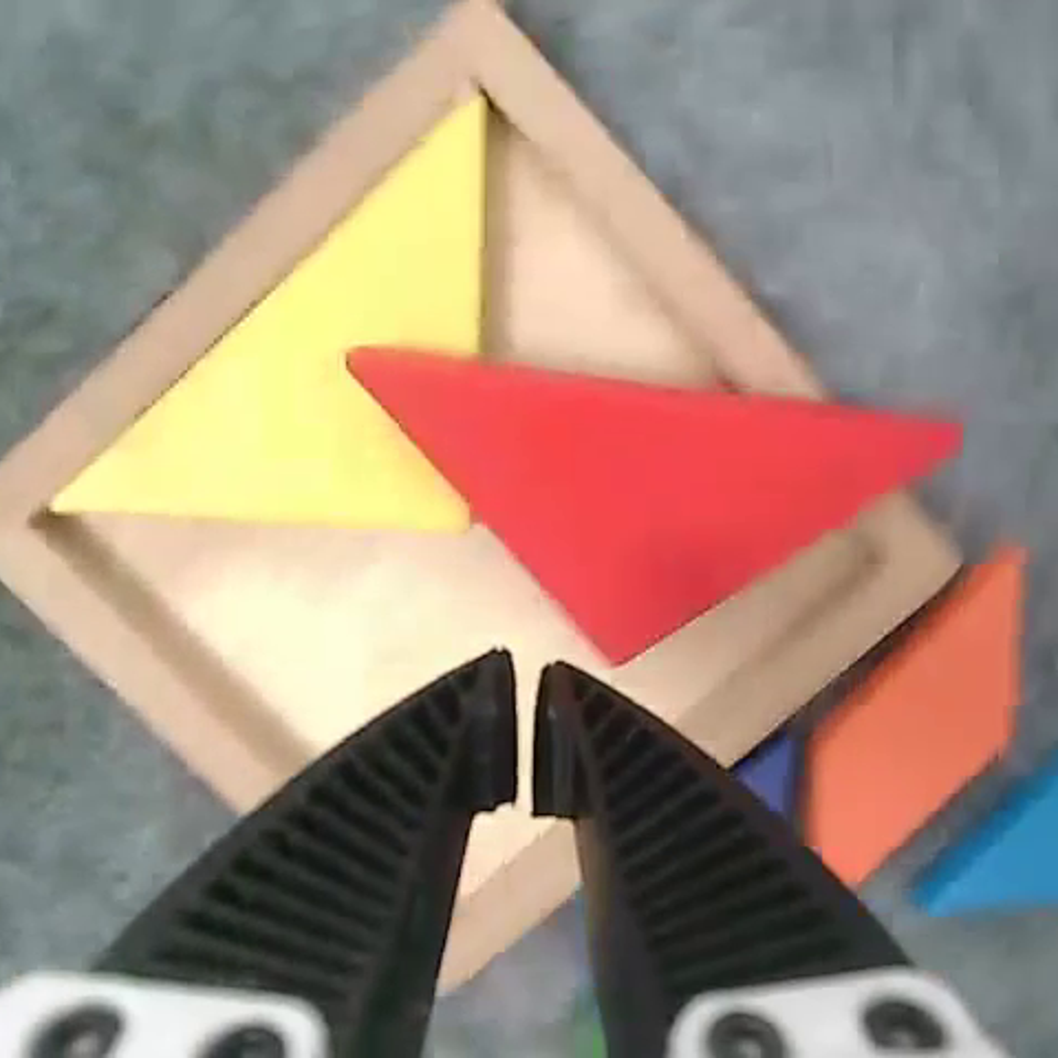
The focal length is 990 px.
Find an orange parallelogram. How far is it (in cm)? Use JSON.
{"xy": [918, 715], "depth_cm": 17.5}
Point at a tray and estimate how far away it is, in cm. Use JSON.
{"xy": [115, 629], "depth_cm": 16.5}
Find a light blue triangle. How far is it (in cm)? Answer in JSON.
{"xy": [1039, 834], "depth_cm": 18.1}
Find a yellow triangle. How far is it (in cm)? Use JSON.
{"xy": [314, 375], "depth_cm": 15.9}
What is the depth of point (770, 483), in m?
0.158
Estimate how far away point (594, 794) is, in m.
0.103
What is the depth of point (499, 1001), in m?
0.190
